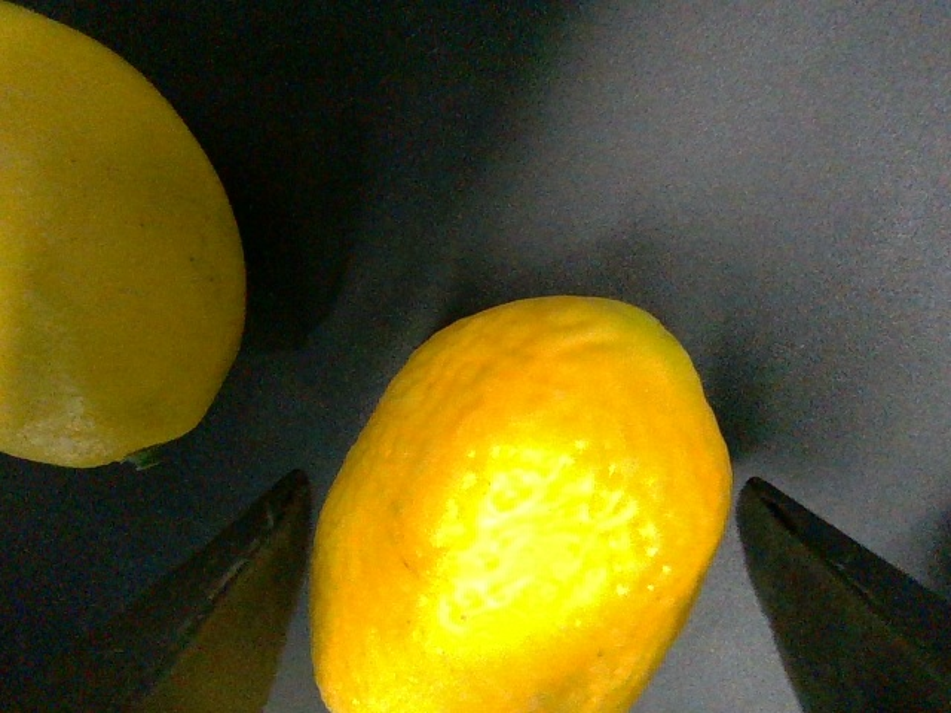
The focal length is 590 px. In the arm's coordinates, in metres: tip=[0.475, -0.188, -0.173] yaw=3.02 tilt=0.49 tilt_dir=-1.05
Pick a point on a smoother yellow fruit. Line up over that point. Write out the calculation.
Smoother yellow fruit: pixel (104, 253)
Where the gripper would land: (522, 496)
Gap right in the picture ≈ -0.054 m
Gap up in the picture ≈ 0.039 m
Picture right, in the arm's axes = (cos(yaw), sin(yaw)) = (cos(3.02), sin(3.02)) = (-0.993, 0.121)
Picture up, in the arm's axes = (-sin(yaw), cos(yaw)) = (-0.121, -0.993)
Move = gap right * picture right + gap up * picture up = -0.054 * (-0.993, 0.121) + 0.039 * (-0.121, -0.993) = (0.049, -0.045) m
Goal = tip + move = (0.475, -0.188) + (0.049, -0.045) = (0.524, -0.233) m
Length of the move = sqrt(0.049^2 + (-0.045)^2) = 0.067 m
Already lined up (within 0.02 m)? 0.067 >= 0.02, so no
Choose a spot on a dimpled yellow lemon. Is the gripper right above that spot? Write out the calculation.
Dimpled yellow lemon: pixel (520, 447)
Where the gripper would land: (522, 496)
Gap right in the picture ≈ 0.006 m
Gap up in the picture ≈ 0.017 m
Picture right, in the arm's axes = (cos(yaw), sin(yaw)) = (cos(3.02), sin(3.02)) = (-0.993, 0.121)
Picture up, in the arm's axes = (-sin(yaw), cos(yaw)) = (-0.121, -0.993)
Move = gap right * picture right + gap up * picture up = 0.006 * (-0.993, 0.121) + 0.017 * (-0.121, -0.993) = (-0.008, -0.016) m
Goal = tip + move = (0.475, -0.188) + (-0.008, -0.016) = (0.467, -0.204) m
Length of the move = sqrt((-0.008)^2 + (-0.016)^2) = 0.018 m
Lined up (within 0.02 m)? 0.018 < 0.02, so yes
